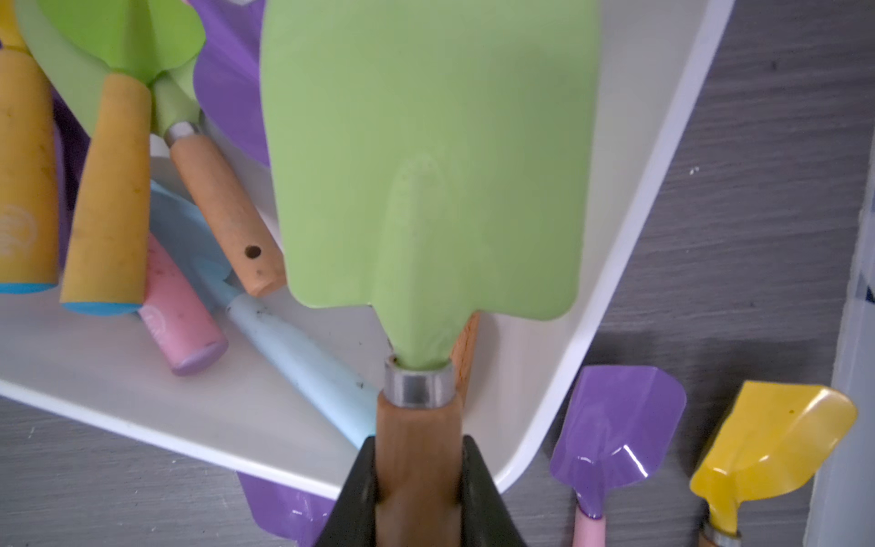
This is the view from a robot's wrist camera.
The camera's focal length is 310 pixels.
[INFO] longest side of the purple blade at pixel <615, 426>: 3.9 inches
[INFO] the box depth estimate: 4.4 inches
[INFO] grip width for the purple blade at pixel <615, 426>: 2.6 inches
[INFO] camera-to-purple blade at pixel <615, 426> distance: 7.0 inches
